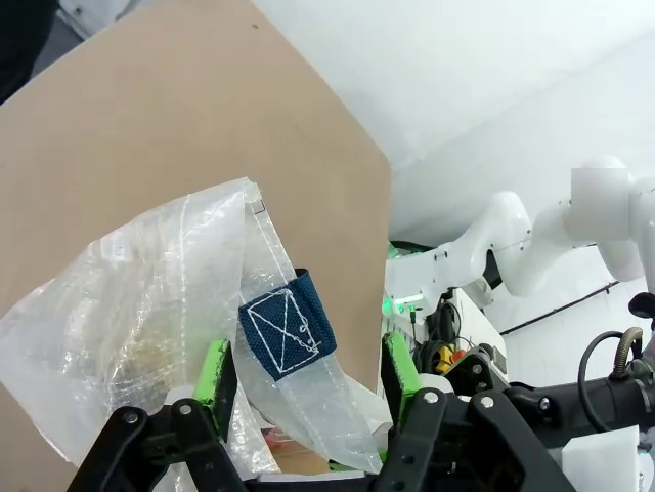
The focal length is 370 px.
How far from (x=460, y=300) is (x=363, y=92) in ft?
2.752

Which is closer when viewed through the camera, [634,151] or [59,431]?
[59,431]

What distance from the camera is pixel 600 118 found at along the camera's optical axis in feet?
3.760

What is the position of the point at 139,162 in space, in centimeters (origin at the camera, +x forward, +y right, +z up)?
(34.4, -19.4, 9.2)

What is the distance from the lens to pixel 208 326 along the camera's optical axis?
0.158 m

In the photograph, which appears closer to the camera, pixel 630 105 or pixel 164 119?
pixel 164 119

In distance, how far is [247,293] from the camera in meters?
0.158

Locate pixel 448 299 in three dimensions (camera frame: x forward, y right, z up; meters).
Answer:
(1.141, 0.389, -0.156)

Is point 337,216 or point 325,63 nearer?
point 337,216

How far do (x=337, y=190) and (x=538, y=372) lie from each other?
2.108m

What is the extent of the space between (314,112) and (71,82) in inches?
17.83

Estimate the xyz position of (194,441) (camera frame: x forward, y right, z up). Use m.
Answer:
(0.082, -0.034, -0.048)

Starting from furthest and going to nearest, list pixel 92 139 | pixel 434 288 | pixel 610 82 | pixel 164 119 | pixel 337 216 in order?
pixel 610 82 → pixel 434 288 → pixel 337 216 → pixel 164 119 → pixel 92 139

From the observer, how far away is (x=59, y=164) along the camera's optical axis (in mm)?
269

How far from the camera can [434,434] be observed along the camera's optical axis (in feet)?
0.275

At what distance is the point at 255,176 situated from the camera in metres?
0.481

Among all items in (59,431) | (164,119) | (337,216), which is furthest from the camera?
(337,216)

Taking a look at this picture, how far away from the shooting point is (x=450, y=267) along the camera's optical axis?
0.852 meters

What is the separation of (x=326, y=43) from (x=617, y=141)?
1.255 m

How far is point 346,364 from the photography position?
50.7 centimetres

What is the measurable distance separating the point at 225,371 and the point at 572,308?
99.93 inches

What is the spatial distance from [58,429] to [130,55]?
1.325 feet

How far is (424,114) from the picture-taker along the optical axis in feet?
4.457
